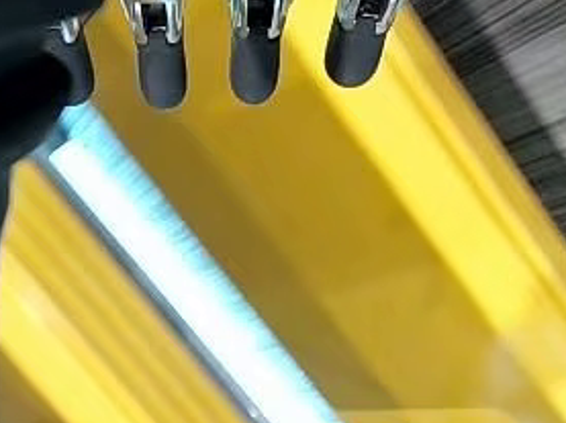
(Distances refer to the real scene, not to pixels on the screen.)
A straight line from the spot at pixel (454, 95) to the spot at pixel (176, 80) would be 432 millimeters long.
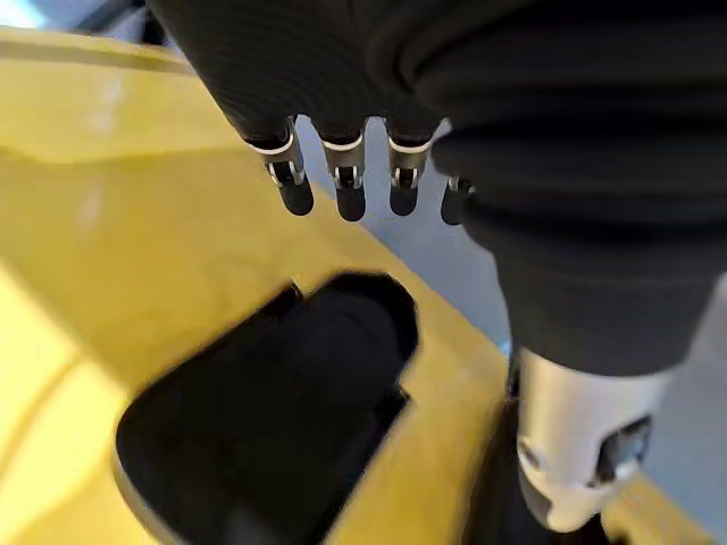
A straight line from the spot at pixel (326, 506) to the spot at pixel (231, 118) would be 172 millimeters long.
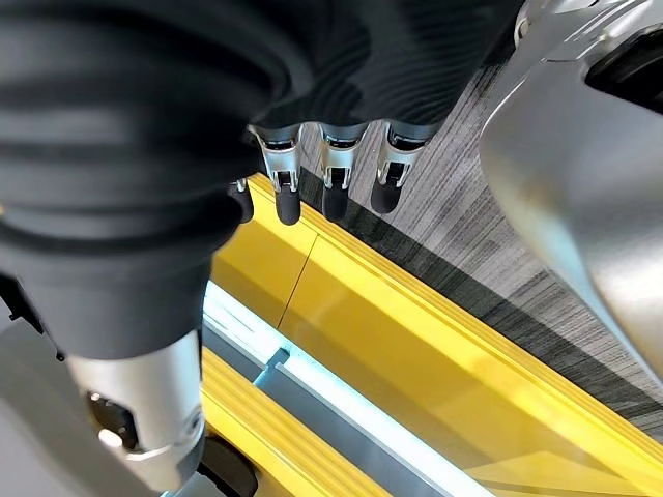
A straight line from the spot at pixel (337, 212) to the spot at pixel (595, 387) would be 909 millimeters long.
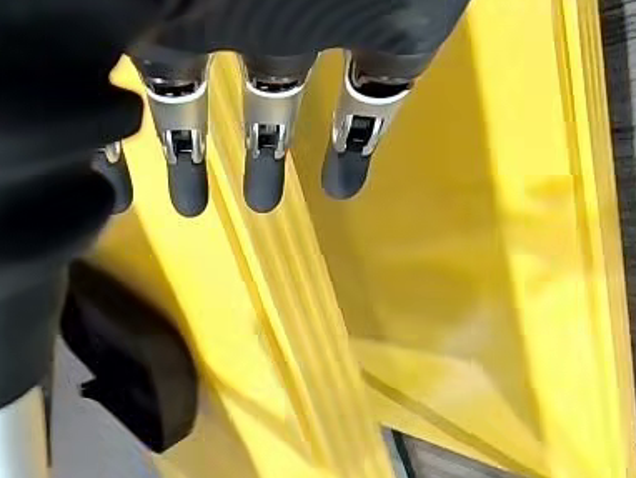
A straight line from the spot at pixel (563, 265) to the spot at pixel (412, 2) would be 532 millimeters long.
